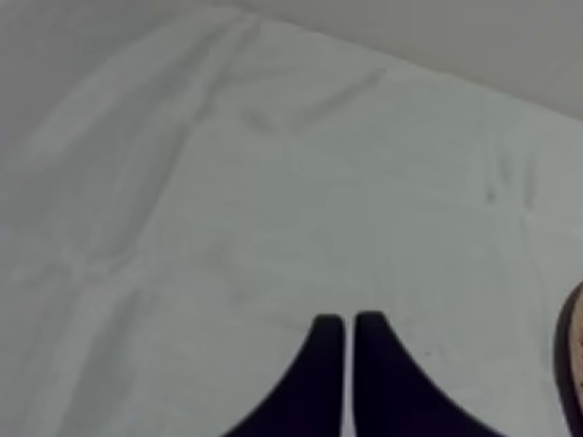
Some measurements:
If I'm looking through this camera, how far away is pixel <7, 247> (centimetres)? Round it. Answer: 35cm
If I'm looking through this camera, how far away is pixel <303, 53> (centimetres)? Round it. Answer: 62cm
If I'm looking through this camera, how far away is pixel <575, 257> (centimetres)? Round it. Answer: 47cm
If I'm looking through this camera, how far away is pixel <266, 130> (centimetres)? Round it. Answer: 50cm
If I'm looking through this camera, how far away is pixel <403, 127> (centimetres)? Round it. Answer: 55cm
